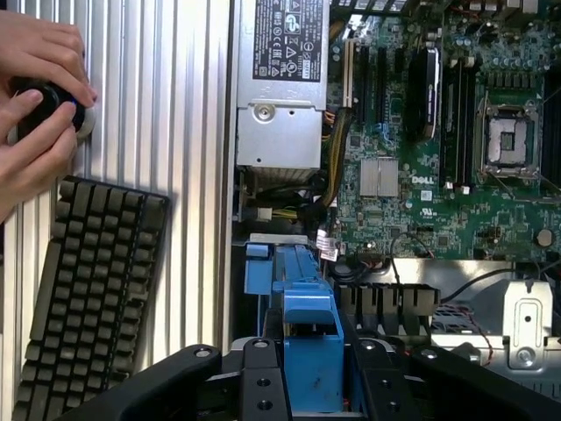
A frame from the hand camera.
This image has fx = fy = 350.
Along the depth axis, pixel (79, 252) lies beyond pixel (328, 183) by 60 mm.
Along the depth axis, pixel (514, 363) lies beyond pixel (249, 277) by 65 mm.
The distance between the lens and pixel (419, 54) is 362 mm.
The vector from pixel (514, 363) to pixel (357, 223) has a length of 208 mm.
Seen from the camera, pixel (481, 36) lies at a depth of 406 mm.
